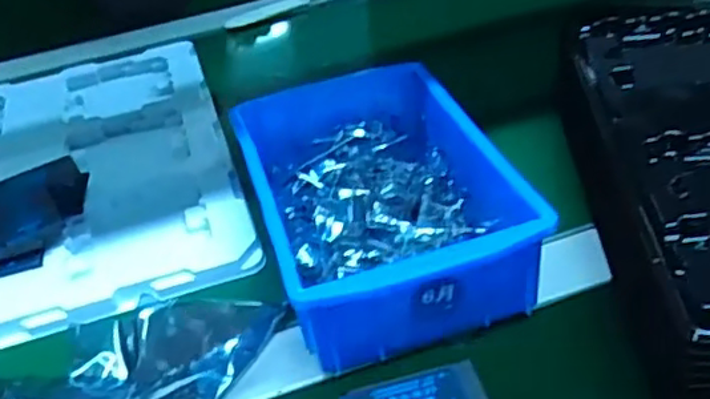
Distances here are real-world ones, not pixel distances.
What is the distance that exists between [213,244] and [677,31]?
1.095 ft

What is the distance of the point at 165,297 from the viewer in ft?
1.430

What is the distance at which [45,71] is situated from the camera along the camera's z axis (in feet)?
2.263

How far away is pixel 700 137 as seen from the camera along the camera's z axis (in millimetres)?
380

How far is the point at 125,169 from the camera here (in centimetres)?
55.0

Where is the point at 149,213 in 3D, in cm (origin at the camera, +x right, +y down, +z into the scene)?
(-14.0, 1.0, 50.9)

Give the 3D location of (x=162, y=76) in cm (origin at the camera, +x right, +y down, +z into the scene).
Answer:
(-17.0, -10.9, 66.3)

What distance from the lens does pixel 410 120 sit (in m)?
0.512

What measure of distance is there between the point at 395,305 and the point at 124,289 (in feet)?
0.574

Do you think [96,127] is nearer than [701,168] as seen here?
No

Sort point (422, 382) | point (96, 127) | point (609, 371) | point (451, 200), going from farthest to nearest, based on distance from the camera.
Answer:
1. point (96, 127)
2. point (451, 200)
3. point (609, 371)
4. point (422, 382)

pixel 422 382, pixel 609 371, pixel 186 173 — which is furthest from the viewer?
pixel 186 173

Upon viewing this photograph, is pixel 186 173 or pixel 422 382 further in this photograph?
pixel 186 173

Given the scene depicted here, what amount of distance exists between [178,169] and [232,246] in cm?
10.4

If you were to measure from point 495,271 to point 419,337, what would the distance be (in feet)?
0.166

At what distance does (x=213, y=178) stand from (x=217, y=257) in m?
0.079

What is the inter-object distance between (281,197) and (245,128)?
0.050m

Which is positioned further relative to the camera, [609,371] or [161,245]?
[161,245]

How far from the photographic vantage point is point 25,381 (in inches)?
15.10

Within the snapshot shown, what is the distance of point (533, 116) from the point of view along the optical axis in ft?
1.817

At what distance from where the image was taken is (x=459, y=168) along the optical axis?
0.445 metres

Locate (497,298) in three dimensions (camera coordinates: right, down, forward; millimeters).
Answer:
(72, 50, 378)

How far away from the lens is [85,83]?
2.168ft
